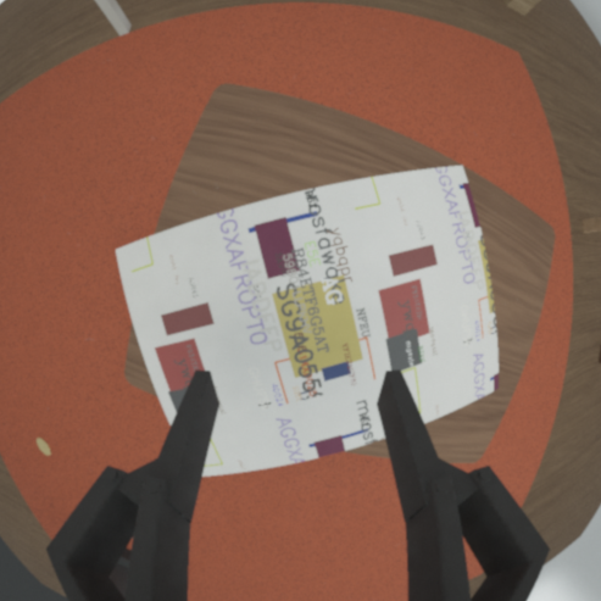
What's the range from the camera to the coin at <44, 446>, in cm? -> 20.1
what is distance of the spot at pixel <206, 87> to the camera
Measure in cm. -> 17.8
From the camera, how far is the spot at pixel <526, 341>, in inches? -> 8.5
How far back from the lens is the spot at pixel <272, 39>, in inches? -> 6.9
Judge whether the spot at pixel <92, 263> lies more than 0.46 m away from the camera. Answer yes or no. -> no
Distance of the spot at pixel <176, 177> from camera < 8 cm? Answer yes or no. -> no
